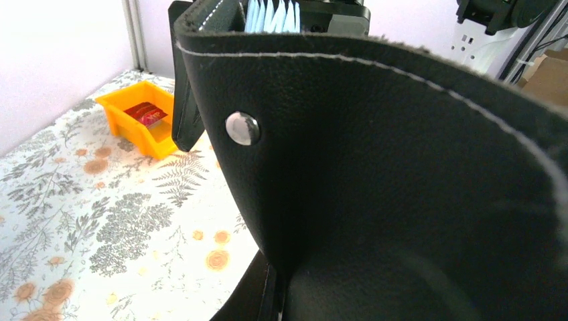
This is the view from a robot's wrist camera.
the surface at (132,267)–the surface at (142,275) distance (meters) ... 0.020
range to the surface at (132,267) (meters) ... 0.411
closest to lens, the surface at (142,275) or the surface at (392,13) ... surface at (142,275)
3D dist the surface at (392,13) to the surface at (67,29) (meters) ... 0.735
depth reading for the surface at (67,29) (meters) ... 0.606
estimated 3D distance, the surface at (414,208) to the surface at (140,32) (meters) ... 0.959
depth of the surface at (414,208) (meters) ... 0.049
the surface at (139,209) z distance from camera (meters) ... 0.486
